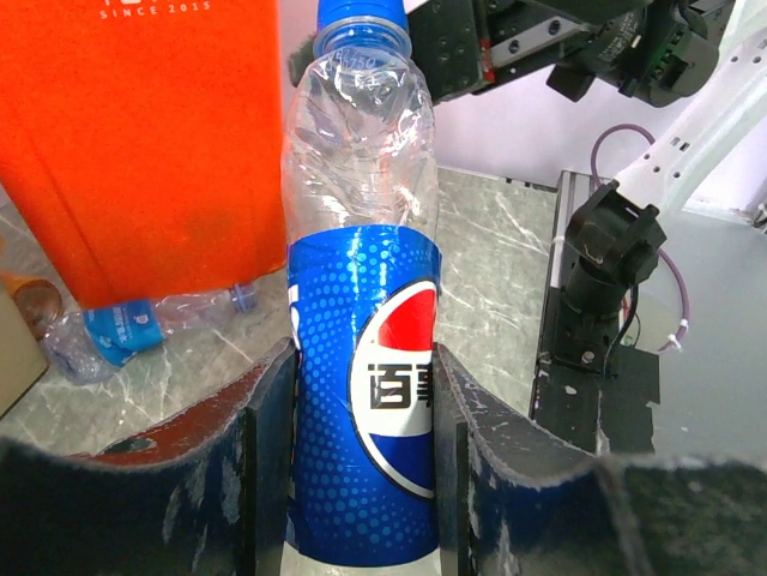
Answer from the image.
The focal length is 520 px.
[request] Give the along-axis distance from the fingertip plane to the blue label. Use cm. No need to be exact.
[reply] 20 centimeters.
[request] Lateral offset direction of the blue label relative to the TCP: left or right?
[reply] Left.
